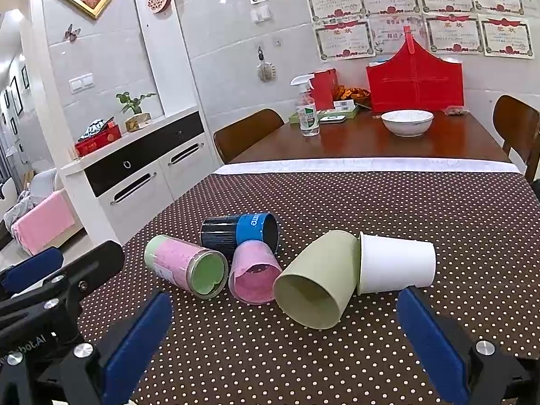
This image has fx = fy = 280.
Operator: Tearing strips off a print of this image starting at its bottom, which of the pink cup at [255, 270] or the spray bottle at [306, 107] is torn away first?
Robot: the pink cup
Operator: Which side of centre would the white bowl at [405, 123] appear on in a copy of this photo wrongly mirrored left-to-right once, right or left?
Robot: left
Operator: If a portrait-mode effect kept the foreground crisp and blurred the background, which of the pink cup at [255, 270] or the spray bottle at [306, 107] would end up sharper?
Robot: the pink cup
